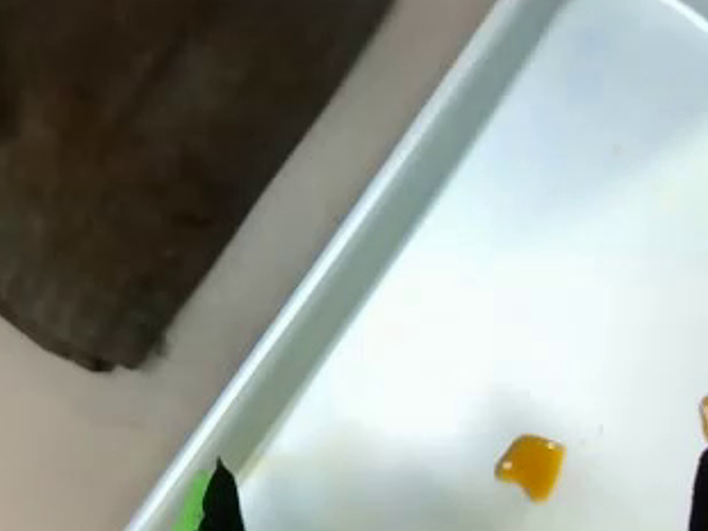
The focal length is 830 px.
Quick one: depth of pixel (7,377)? -> 9.5 in.
Please determine how far apart pixel (7,377) and pixel (46,85) are. -> 3.6 in.
What's the camera depth reading for pixel (488,509)? -> 9.5 in.
What depth does the camera see pixel (126,167) at? -> 9.5 in.
Looking at this photo, what's the depth of pixel (221,358)? -> 9.6 in.
Can you tell how far pixel (533,219) is from the camera? -> 10.0 in.
Say how far pixel (488,509) is from pixel (221,358). -> 3.6 in.
In this picture, how far from the camera is pixel (276,153)? -> 9.9 in.
